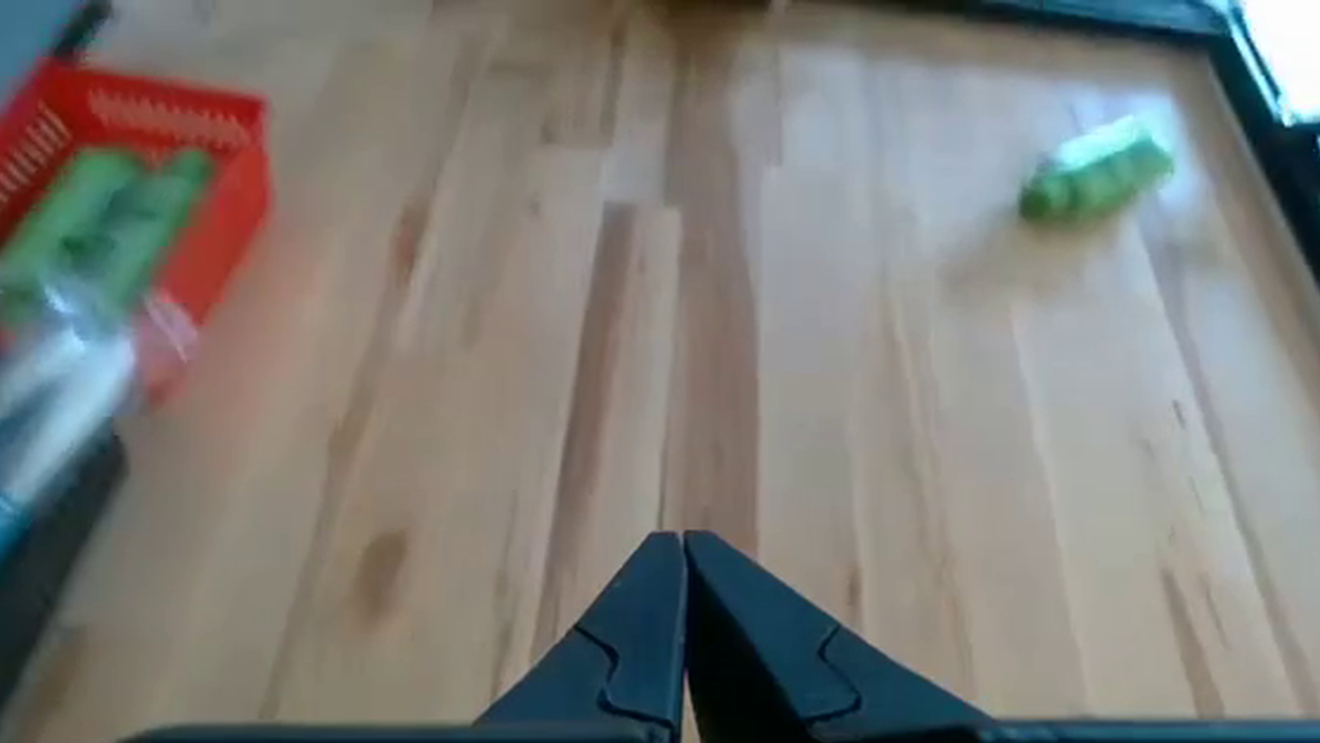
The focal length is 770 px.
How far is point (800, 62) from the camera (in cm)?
49.9
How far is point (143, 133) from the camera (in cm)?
37.6
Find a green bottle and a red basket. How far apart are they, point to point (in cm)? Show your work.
Green bottle: at (1110, 162), depth ~ 43.4 cm
Red basket: at (79, 105), depth ~ 36.9 cm
Gap in the image plane ~ 54.4 cm
Depth gap = 43.4 - 36.9 = 6.5 cm
Distance = sqrt(gap in the image plane**2 + depth gap**2) = sqrt(54.4**2 + 6.5**2) = 54.8 cm
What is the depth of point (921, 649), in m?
0.31
